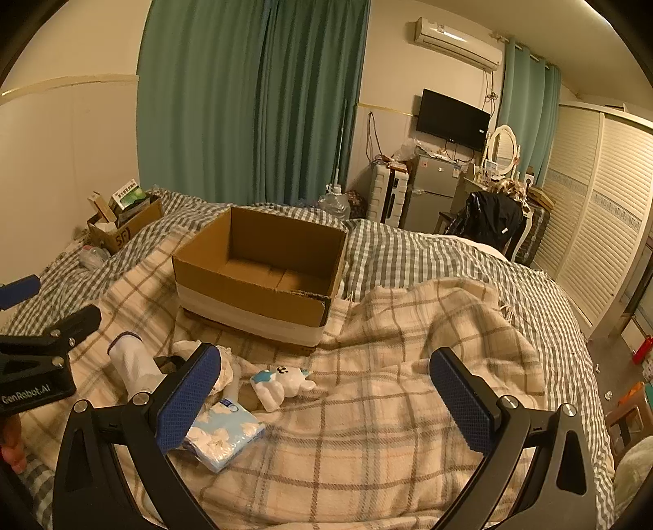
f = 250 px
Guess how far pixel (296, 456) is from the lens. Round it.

about 0.18 m

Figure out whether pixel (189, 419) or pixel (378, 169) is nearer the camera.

pixel (189, 419)

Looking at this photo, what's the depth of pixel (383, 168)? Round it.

about 1.83 m

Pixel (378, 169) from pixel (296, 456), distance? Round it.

about 1.98 m

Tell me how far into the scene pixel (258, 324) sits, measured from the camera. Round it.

about 0.32 m

